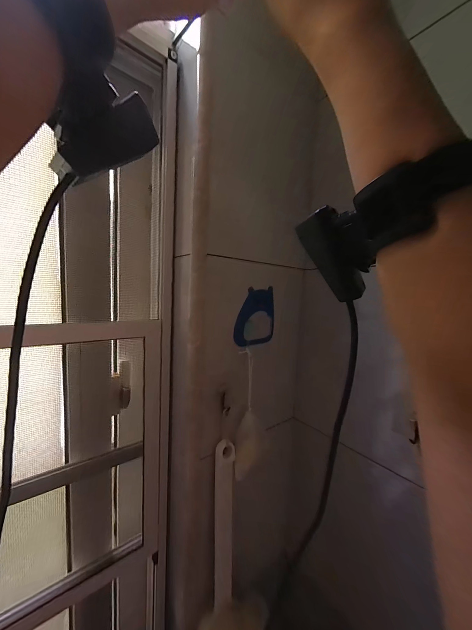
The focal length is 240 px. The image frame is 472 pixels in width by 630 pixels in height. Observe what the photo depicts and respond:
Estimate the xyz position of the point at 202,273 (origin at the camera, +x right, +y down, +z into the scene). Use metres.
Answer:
(-0.047, -0.059, 0.337)

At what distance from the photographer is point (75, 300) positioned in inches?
13.18

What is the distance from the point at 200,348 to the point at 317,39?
30.7 cm

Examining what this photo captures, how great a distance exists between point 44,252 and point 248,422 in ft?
1.244

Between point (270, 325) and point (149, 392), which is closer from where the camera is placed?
point (149, 392)

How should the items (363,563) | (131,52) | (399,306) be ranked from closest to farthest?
1. (399,306)
2. (131,52)
3. (363,563)

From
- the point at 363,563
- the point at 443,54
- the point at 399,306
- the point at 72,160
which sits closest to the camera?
the point at 72,160

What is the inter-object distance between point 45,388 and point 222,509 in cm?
32.3

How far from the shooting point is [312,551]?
488mm

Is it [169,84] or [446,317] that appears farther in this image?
[169,84]

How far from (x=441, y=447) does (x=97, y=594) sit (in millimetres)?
587

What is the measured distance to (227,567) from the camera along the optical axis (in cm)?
38.6

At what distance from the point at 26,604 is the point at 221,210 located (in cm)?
58.1

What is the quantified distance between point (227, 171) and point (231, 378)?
298 mm

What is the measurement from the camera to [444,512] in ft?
0.420

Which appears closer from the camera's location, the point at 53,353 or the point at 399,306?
the point at 399,306

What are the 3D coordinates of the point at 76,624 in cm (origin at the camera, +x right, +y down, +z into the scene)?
(-25.6, 49.5, 38.4)

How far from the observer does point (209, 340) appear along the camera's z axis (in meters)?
0.352

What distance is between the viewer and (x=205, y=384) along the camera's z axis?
357mm

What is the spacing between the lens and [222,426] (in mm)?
374

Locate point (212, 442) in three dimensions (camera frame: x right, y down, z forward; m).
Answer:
(-0.036, 0.195, 0.367)

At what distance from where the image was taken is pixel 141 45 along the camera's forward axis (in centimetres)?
33.9

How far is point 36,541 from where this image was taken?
0.354 meters
